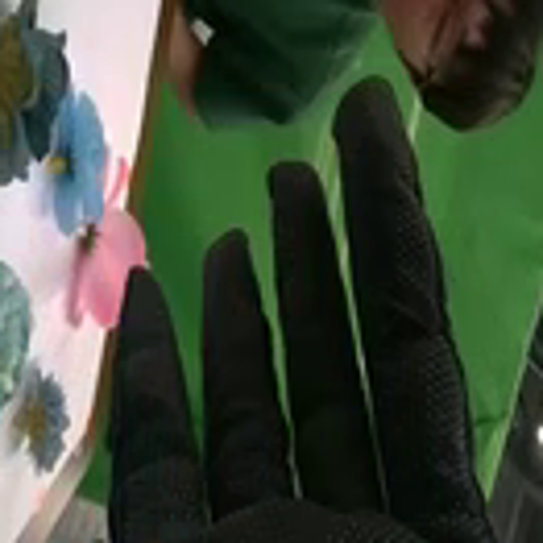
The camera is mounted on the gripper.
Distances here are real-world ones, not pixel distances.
The distance of point (60, 337) from point (213, 155) is about 41 inches.
The Euclidean distance from point (126, 26) to point (51, 242) measures 4 inches.
Taking depth into account, point (503, 308) and point (180, 180) are 38 inches apart.
Along the camera's viewing axis, point (60, 337) is 13 inches out.
Between point (126, 26) and point (180, 180), the nearer to the camera turns out to be point (126, 26).
The estimated depth of point (51, 242) from the camera is 12 inches.
